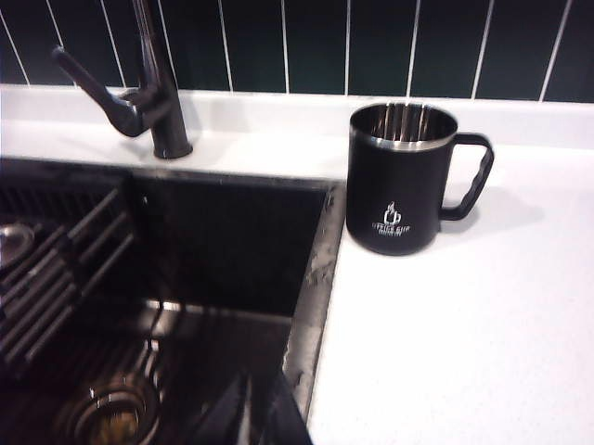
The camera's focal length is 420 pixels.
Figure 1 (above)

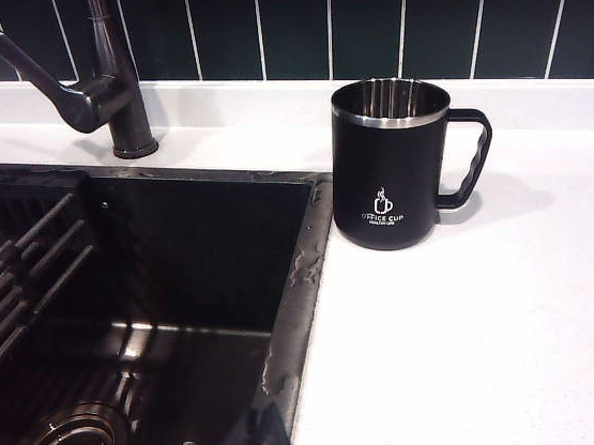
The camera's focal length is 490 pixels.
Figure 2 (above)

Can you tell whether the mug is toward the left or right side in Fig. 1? right
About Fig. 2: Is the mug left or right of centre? right
